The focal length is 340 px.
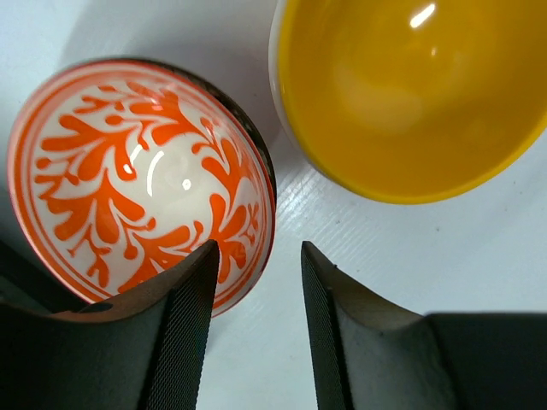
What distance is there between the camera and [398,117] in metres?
0.162

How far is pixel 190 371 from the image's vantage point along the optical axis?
10.0 centimetres

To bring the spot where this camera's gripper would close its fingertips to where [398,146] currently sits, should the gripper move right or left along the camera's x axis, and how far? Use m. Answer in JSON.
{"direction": "right", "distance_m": 0.066}

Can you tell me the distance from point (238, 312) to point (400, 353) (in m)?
0.219

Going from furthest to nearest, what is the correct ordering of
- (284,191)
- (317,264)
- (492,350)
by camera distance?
(284,191) → (317,264) → (492,350)

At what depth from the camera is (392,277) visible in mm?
238

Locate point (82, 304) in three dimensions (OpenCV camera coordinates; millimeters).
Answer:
(-121, 62, 211)

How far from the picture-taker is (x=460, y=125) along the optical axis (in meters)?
0.153

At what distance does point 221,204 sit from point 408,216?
0.411 ft

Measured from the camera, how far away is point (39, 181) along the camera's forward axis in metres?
0.144

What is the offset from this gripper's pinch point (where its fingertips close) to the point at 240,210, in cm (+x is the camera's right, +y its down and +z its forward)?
(-0.9, -1.6, 0.6)

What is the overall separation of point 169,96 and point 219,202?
0.057 meters

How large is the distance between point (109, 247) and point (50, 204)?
3.3 centimetres

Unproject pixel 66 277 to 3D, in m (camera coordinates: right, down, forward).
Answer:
(-0.095, 0.032, 0.153)

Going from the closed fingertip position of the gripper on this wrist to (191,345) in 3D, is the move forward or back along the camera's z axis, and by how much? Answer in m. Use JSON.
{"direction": "back", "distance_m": 0.049}

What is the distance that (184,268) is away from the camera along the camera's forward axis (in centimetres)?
10.6

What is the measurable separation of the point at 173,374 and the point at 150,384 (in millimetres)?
14

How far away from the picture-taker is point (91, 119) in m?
0.145

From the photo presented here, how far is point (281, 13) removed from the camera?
0.361ft

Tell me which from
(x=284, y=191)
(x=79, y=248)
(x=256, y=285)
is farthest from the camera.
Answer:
(x=256, y=285)

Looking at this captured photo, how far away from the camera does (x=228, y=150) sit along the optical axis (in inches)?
5.88

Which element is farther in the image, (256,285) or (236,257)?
(256,285)

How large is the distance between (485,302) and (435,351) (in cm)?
26.6

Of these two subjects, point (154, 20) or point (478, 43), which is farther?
point (154, 20)

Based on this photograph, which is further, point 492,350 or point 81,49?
point 81,49

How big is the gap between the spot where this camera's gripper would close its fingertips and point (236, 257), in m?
0.013

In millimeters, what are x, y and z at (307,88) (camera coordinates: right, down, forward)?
(14, -48, 134)
